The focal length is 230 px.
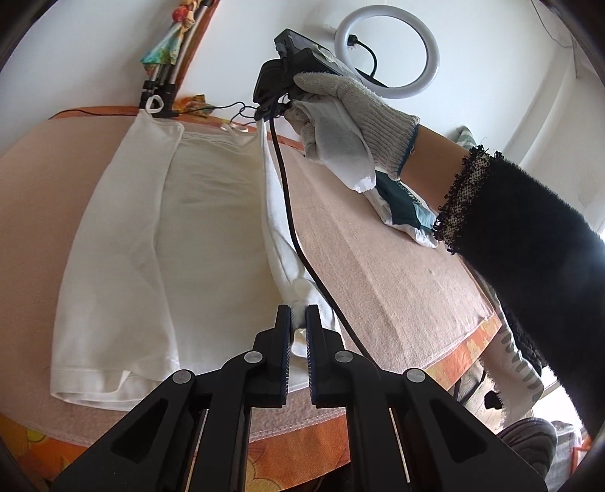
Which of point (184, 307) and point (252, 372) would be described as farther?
point (184, 307)

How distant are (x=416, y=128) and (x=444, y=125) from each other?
793 mm

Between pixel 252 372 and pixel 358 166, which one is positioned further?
pixel 358 166

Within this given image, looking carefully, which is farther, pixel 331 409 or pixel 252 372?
pixel 331 409

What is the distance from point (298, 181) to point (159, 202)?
243mm

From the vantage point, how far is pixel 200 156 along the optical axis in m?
0.306

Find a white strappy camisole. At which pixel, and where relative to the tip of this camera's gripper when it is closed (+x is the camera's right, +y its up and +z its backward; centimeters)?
[212, 235], offset (-8.3, 5.0, -8.1)

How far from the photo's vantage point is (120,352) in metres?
0.103

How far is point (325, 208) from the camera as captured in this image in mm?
361

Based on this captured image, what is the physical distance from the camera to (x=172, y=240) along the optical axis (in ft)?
0.603

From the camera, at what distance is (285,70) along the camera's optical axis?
0.658 ft

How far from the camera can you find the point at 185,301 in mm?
153

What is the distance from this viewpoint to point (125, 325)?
11.7 centimetres

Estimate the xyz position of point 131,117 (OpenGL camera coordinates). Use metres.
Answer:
(-0.338, 0.269, -0.316)

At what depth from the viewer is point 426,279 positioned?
0.374 meters

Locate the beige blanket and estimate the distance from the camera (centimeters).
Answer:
(378, 273), 30.5 centimeters

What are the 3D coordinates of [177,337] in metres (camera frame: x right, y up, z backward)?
(-0.082, -0.057, -0.132)

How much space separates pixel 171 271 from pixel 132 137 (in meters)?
0.244

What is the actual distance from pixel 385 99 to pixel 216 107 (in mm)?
491
